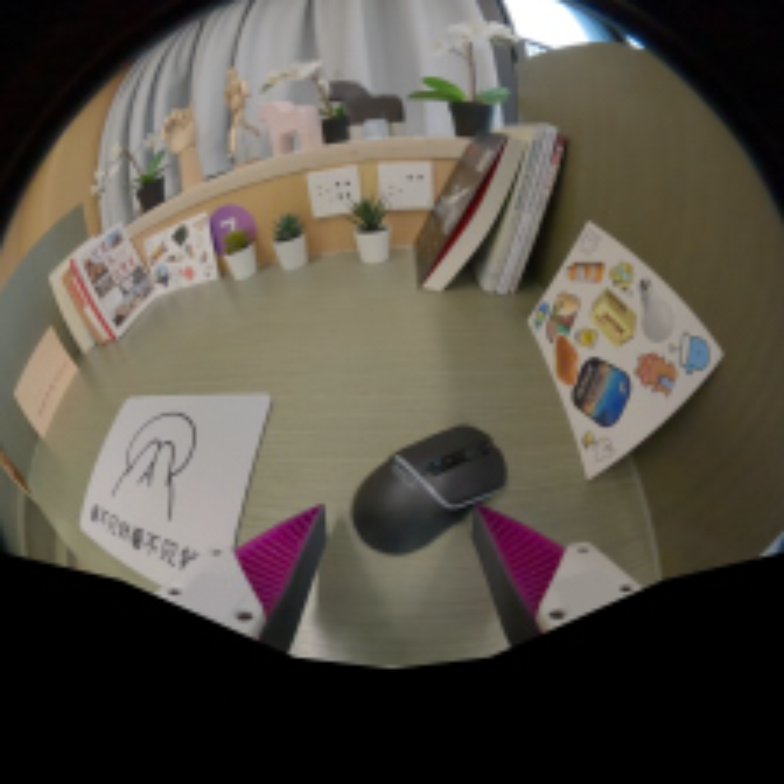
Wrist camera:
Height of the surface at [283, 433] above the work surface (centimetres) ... 0.0
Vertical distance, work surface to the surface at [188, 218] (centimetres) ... 14.5
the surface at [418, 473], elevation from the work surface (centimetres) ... 3.9
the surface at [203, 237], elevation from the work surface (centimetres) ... 9.4
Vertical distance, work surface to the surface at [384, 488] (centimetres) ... 3.2
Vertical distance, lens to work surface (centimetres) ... 20.5
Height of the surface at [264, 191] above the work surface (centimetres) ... 14.7
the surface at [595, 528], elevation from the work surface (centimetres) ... 0.0
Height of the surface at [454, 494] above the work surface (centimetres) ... 3.1
